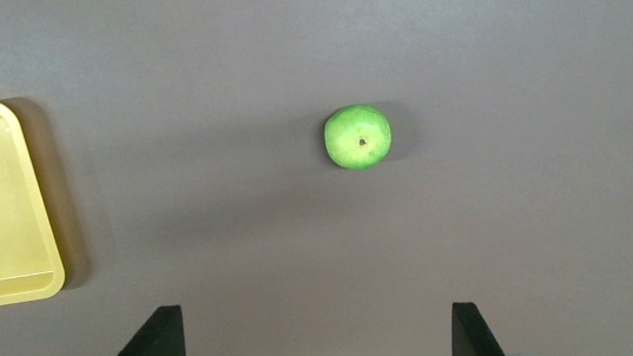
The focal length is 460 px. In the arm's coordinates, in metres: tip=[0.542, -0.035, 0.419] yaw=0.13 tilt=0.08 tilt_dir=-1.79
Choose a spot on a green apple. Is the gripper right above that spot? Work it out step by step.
Green apple: pixel (357, 132)
Where the gripper would land: (343, 140)
Gap right in the image: about 0.016 m
Gap up in the image: about 0.009 m
Image right, in the arm's axes = (cos(yaw), sin(yaw)) = (cos(0.13), sin(0.13)) = (0.992, 0.130)
Image up, in the arm's axes = (-sin(yaw), cos(yaw)) = (-0.130, 0.992)
Move = gap right * image right + gap up * image up = 0.016 * (0.992, 0.130) + 0.009 * (-0.130, 0.992) = (0.015, 0.011) m
Target = tip + move = (0.542, -0.035) + (0.015, 0.011) = (0.557, -0.024) m
Distance to move = sqrt(0.015^2 + 0.011^2) = 0.019 m
Lined up (within 0.02 m)? 0.019 < 0.02, so yes
